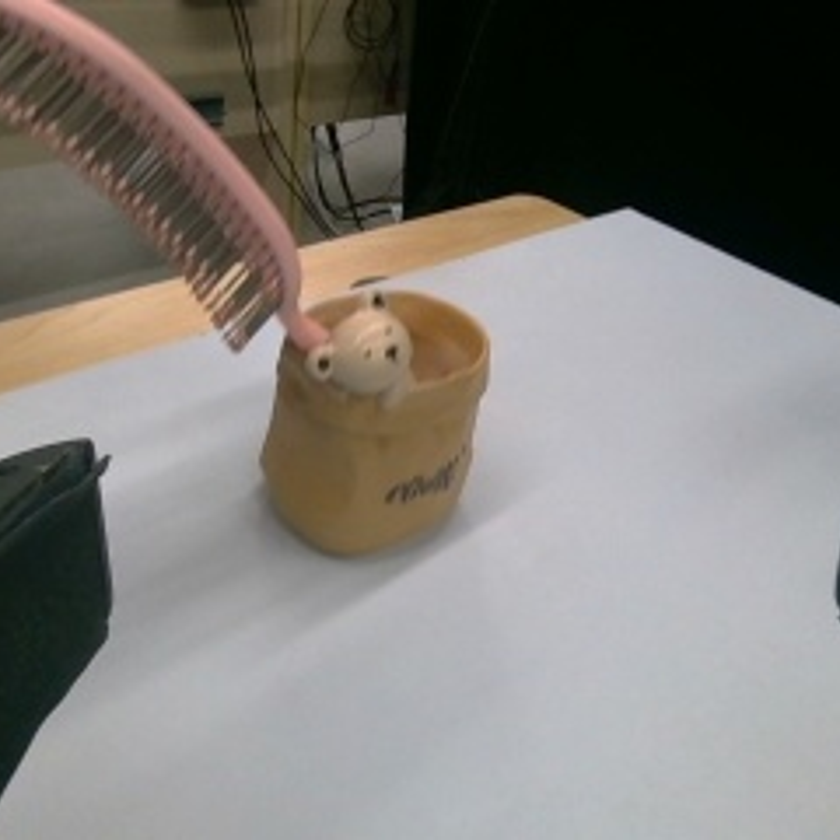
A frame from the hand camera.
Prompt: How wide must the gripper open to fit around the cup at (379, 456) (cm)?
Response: About 7.6 centimeters across.

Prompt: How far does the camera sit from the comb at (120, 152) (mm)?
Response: 193 millimeters, roughly.

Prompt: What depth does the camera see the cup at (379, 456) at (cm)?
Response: The camera is 26.5 centimeters from the cup at (379, 456).

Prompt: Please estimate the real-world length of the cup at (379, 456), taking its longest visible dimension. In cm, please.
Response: Roughly 10.7 centimeters.

